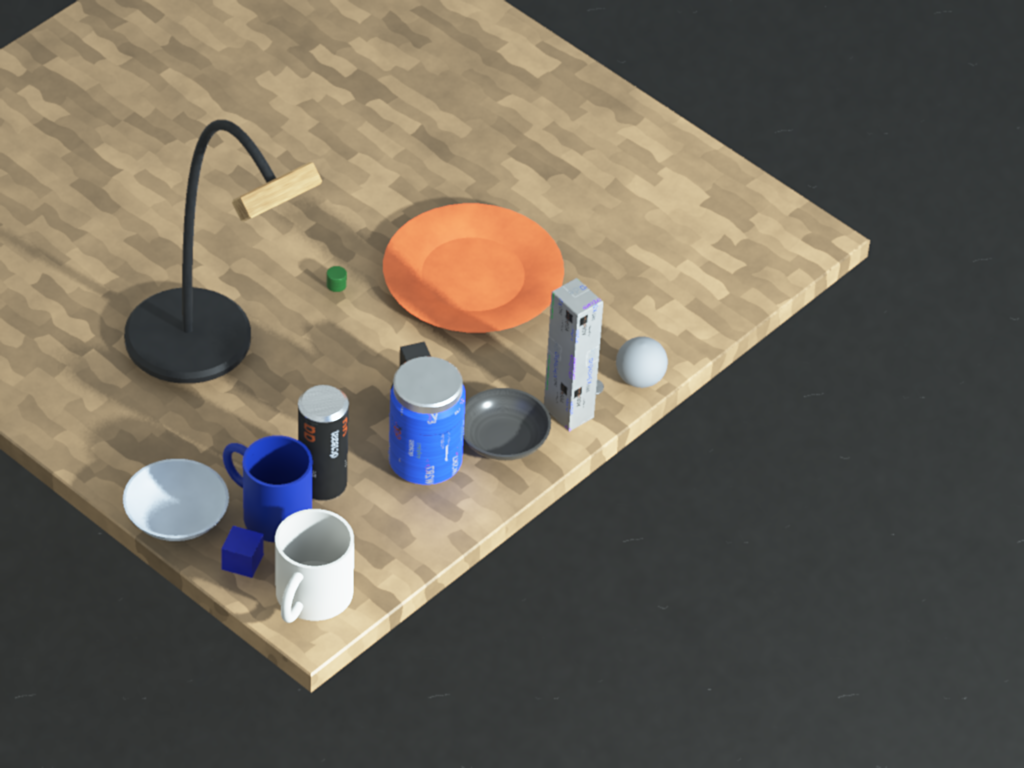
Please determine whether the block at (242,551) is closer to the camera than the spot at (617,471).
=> Yep.
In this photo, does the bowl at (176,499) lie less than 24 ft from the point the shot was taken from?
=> Yep.
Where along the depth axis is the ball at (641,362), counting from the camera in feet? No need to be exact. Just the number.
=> 14
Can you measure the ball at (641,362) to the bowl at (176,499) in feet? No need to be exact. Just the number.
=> 2
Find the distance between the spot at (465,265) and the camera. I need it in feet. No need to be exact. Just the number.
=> 15
